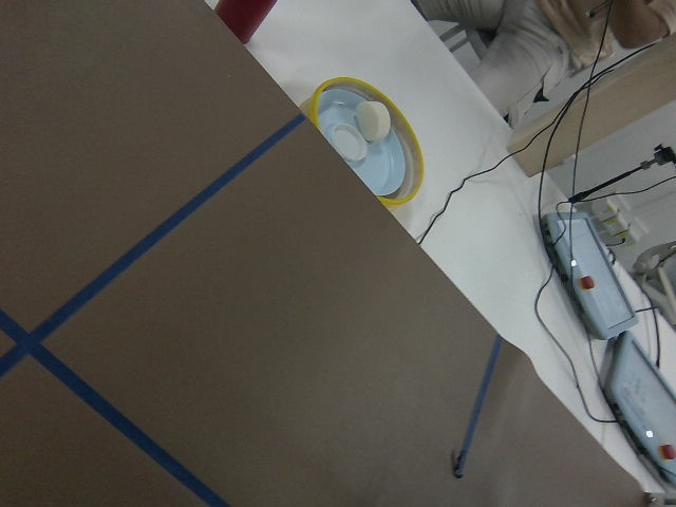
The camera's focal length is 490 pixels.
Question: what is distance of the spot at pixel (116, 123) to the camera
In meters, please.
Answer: Close to 0.459 meters.

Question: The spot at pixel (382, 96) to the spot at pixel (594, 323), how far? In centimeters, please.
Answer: About 73.7 centimeters.

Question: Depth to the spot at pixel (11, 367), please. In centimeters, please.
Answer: I'd say 34.1 centimeters.

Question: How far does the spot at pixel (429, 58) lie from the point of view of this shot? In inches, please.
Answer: Estimated at 45.3 inches.

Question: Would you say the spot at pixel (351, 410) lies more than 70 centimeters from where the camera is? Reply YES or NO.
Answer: NO.

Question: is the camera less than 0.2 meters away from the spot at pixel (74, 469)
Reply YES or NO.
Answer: NO.

